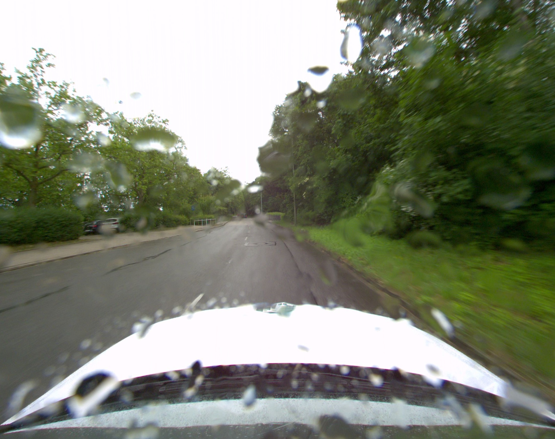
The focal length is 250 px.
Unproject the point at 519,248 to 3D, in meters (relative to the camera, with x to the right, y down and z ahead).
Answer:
(5.58, 0.65, 5.88)

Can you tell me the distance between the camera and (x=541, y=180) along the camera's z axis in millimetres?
5865

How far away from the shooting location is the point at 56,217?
14.5 metres

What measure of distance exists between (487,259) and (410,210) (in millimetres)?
2834

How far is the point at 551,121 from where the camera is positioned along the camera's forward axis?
5971 millimetres

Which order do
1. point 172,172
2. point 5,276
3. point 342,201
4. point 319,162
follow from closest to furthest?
point 5,276 → point 342,201 → point 319,162 → point 172,172

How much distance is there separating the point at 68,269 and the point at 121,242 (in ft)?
27.8

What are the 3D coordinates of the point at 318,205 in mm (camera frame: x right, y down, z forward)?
(3025, -1050, 18572)

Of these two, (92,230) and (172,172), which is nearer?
(92,230)

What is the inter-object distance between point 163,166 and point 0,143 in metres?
12.2

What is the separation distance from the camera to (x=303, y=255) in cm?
920

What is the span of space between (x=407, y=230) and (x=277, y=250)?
16.3 feet

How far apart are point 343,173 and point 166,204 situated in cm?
2528

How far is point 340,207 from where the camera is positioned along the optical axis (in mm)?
16538

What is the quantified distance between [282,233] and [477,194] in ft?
46.9

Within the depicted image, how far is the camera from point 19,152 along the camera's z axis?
14.4m

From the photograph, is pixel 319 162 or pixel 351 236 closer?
pixel 351 236

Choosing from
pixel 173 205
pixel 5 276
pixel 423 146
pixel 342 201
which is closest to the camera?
pixel 423 146

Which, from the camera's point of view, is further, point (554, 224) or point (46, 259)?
point (46, 259)

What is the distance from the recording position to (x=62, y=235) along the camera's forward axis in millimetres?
15292

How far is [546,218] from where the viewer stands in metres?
5.09

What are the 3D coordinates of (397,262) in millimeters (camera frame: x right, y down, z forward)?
(2763, 966, 5837)

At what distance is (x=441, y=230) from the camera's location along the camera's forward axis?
7240mm
